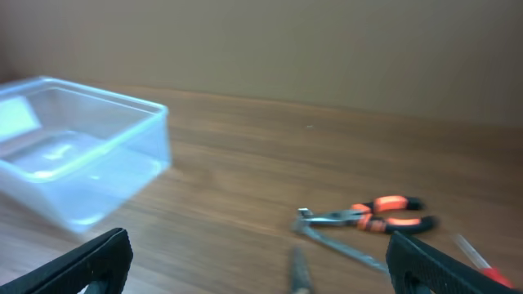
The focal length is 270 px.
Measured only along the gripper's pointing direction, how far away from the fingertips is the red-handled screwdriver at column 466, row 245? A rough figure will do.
15 cm
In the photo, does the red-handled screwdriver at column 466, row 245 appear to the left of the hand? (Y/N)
N
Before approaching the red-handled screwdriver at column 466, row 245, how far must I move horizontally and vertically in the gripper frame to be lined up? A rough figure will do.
right by 23 cm; down by 15 cm
